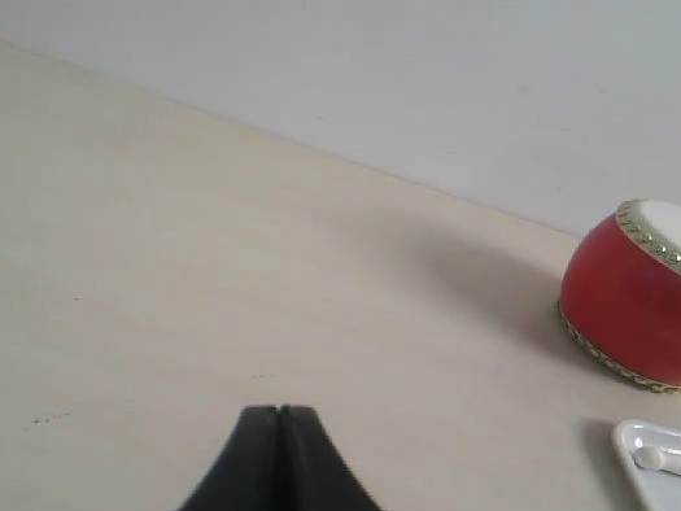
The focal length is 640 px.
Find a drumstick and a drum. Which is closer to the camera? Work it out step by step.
Drumstick: at (653, 459), depth ≈ 40.7 cm
Drum: at (627, 292), depth ≈ 46.1 cm
Depths: 40.7 < 46.1
Answer: drumstick
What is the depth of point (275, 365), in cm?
39.3
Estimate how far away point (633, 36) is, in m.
0.56
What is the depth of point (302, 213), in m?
0.55
